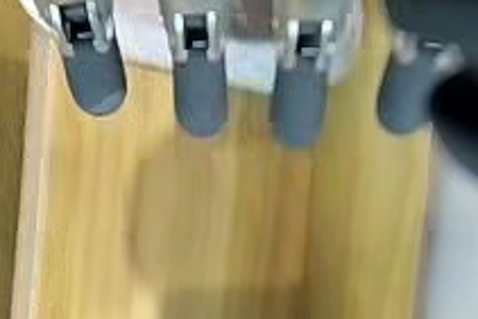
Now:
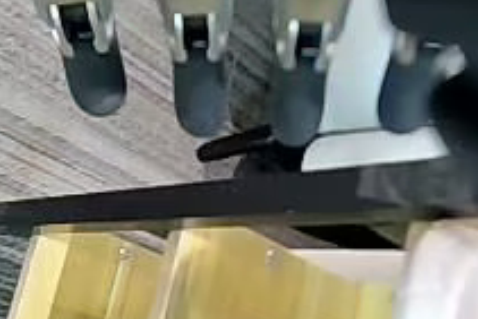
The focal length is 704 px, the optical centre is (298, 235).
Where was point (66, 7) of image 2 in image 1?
on the gripper
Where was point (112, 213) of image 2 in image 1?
out of view
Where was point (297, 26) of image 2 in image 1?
on the gripper
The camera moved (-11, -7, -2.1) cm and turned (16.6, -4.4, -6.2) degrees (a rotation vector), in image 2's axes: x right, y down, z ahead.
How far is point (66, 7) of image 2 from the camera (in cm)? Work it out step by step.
In image 1: it moves with the camera, so can't triangulate
Estimated depth ~ 14.1 cm
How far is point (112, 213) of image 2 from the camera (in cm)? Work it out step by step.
In image 1: out of view, so can't triangulate
Estimated depth ~ 46.7 cm
